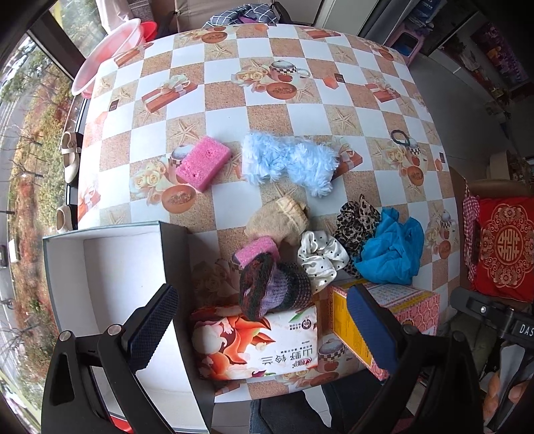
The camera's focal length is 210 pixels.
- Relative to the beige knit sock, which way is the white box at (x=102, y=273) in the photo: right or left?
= left
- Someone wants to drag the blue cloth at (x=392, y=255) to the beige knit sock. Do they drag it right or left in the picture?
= left
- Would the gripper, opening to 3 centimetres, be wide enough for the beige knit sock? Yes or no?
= no
